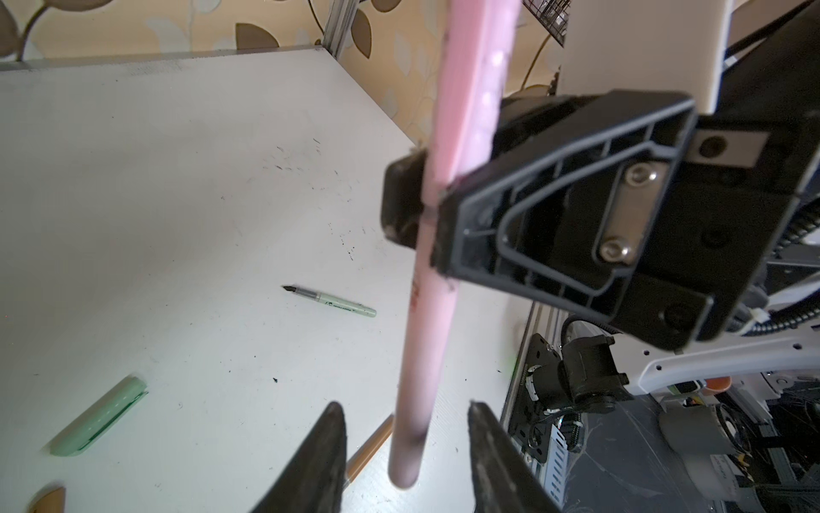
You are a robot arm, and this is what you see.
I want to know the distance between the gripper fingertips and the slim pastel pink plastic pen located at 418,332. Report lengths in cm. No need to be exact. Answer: ~4 cm.
